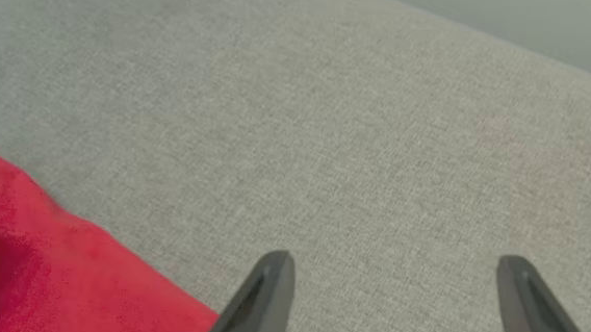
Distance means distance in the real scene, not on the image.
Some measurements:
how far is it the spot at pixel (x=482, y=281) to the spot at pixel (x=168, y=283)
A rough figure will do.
145 mm
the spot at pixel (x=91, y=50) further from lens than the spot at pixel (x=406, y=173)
yes
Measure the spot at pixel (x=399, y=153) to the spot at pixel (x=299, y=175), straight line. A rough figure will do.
56 mm
